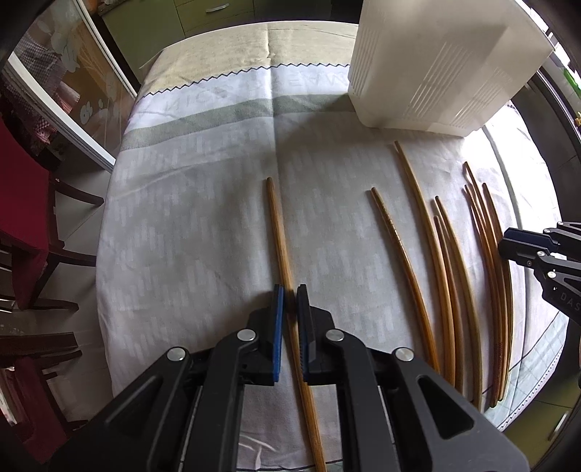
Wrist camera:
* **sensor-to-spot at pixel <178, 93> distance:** 166 mm
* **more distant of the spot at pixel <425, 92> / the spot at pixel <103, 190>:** The spot at pixel <103, 190>
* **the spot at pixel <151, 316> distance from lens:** 124 mm
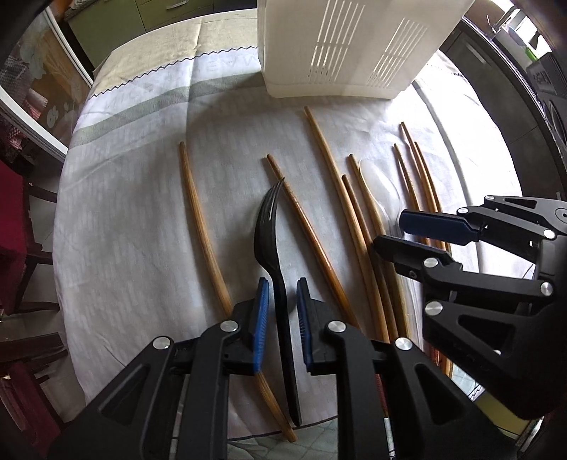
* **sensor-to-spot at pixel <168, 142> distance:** 140 mm
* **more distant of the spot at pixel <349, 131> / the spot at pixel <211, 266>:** The spot at pixel <349, 131>
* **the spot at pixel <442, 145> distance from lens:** 164 mm
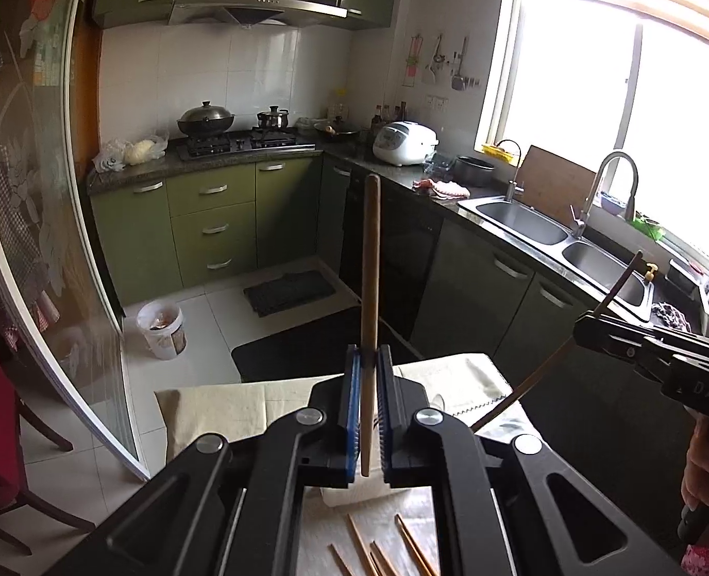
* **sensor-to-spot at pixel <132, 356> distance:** 1286 mm
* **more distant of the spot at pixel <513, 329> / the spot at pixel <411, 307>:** The spot at pixel <411, 307>
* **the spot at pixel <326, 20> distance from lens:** 1374 mm
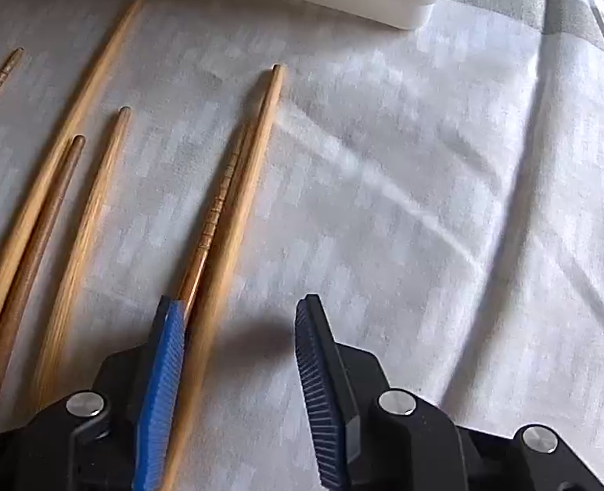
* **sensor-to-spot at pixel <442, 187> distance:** 143 mm
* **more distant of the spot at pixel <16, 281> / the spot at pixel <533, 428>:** The spot at pixel <16, 281>
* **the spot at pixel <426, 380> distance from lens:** 129 mm
